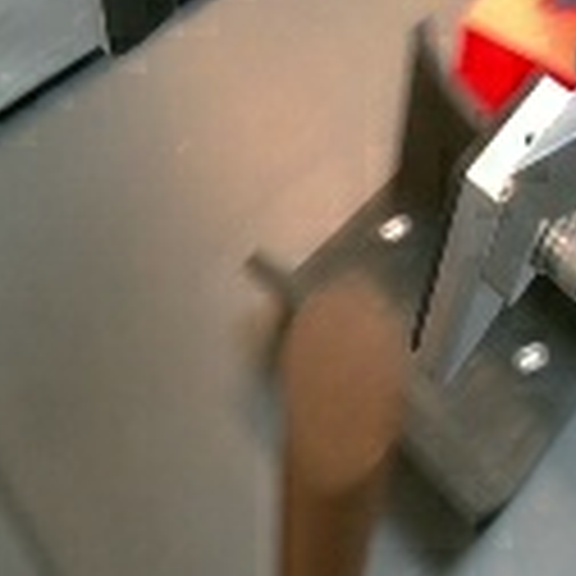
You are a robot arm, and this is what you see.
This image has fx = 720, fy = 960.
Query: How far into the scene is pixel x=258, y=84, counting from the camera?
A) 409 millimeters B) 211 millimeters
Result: A
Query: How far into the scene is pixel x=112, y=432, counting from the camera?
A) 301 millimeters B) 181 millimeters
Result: A
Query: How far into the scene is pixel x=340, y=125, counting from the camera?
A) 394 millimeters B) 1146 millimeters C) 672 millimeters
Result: A
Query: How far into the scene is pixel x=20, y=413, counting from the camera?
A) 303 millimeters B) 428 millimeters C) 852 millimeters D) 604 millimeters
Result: A
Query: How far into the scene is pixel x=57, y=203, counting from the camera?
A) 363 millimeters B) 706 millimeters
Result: A
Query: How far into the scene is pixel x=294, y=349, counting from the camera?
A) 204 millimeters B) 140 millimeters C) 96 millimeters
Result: B
